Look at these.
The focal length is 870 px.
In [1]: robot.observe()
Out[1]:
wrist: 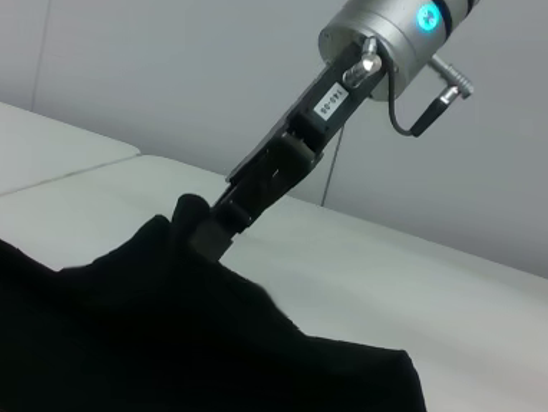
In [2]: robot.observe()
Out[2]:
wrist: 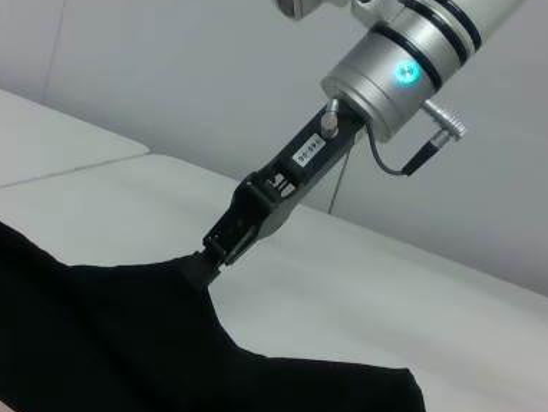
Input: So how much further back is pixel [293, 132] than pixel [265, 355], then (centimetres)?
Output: Approximately 35.6 cm
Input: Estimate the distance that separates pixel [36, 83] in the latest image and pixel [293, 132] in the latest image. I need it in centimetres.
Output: Approximately 30.2 cm
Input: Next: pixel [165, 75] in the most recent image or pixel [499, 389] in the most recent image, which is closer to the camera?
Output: Pixel [499, 389] in the most recent image
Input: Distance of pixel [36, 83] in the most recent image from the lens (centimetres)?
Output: Approximately 96.0 cm
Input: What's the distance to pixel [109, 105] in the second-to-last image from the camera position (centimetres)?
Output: Approximately 93.8 cm
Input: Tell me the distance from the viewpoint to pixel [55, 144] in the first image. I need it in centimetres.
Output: Approximately 86.0 cm
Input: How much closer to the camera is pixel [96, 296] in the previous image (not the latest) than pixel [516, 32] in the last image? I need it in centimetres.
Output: 27.9 cm
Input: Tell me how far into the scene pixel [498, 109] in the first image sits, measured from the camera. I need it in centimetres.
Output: Approximately 81.7 cm
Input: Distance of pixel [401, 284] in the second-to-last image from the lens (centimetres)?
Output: Approximately 70.9 cm
